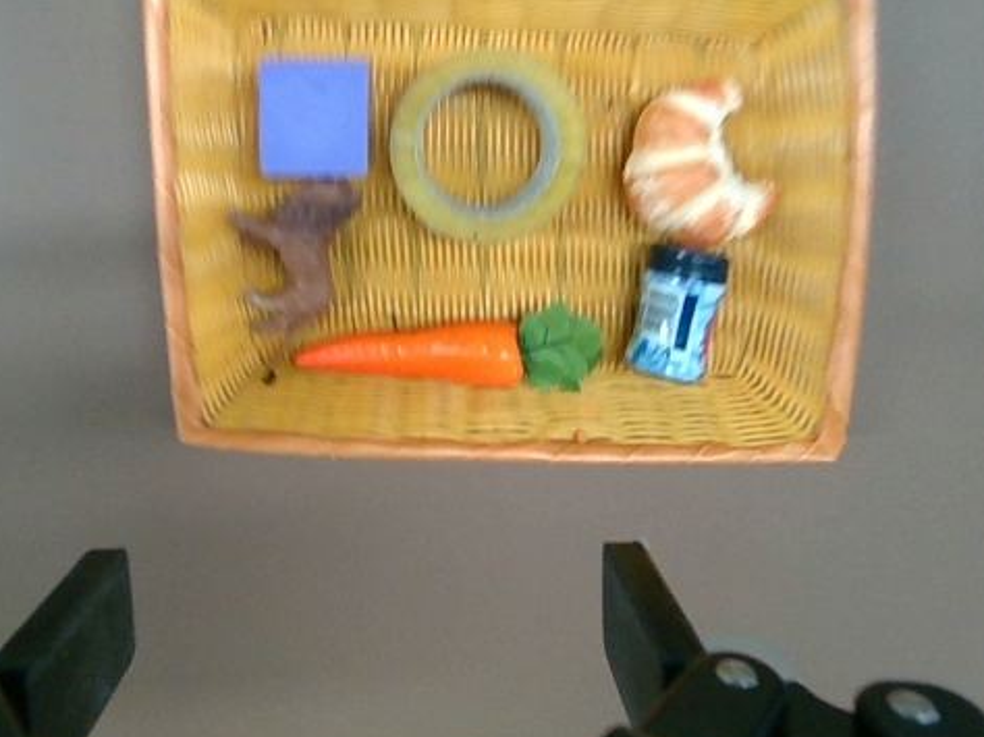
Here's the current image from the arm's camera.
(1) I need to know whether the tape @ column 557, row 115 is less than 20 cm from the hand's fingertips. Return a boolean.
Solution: False
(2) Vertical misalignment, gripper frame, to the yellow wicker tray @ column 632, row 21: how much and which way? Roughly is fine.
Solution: Up by 17 cm.
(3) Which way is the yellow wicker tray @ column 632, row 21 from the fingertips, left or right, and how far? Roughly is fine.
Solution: Right by 14 cm.
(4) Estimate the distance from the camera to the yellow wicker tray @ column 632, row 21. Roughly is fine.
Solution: 47 cm.
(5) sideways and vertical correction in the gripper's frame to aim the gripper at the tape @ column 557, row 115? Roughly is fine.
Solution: Right by 9 cm / up by 11 cm.
